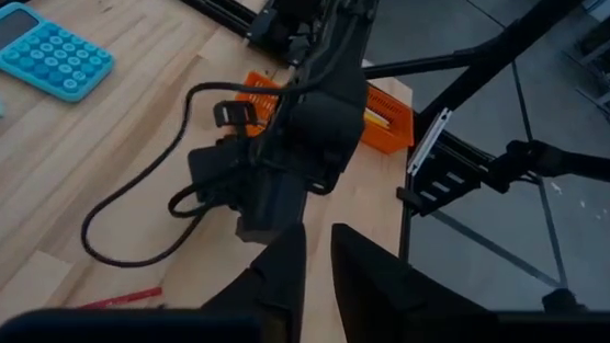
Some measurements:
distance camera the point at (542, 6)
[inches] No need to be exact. 22 in
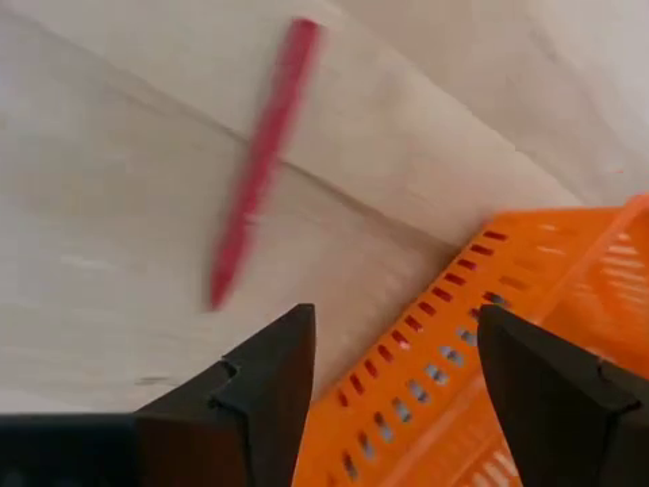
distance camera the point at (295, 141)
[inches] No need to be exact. 5 in
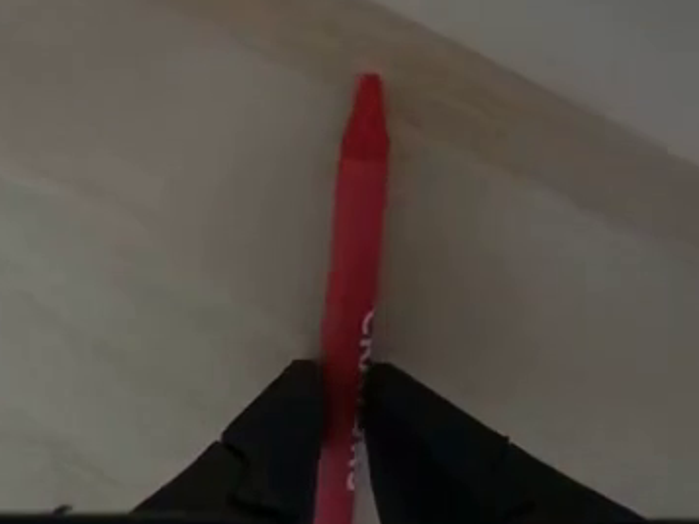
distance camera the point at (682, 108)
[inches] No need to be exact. 4 in
